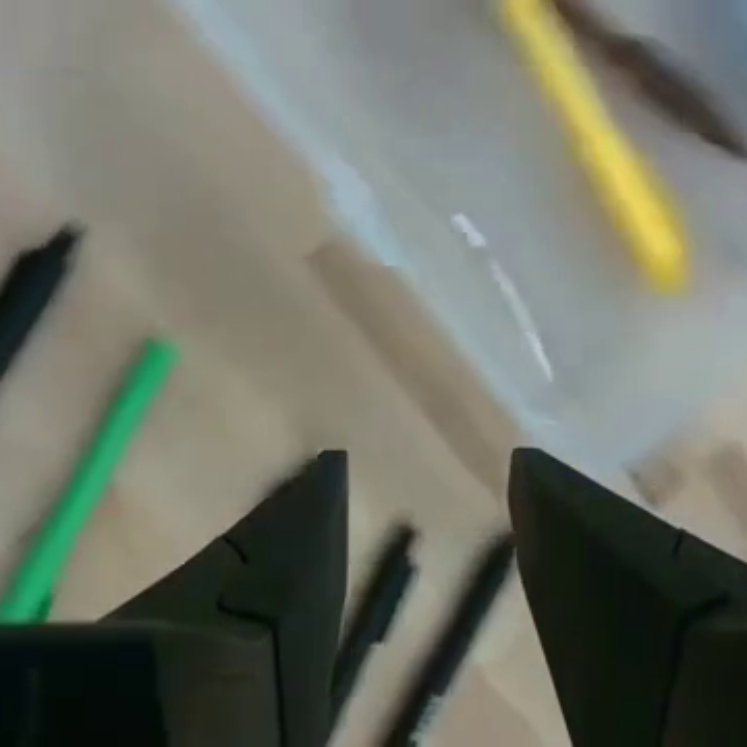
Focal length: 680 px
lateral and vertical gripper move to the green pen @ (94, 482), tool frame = 9.7 cm left, 4.4 cm down
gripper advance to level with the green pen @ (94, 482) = 7.9 cm
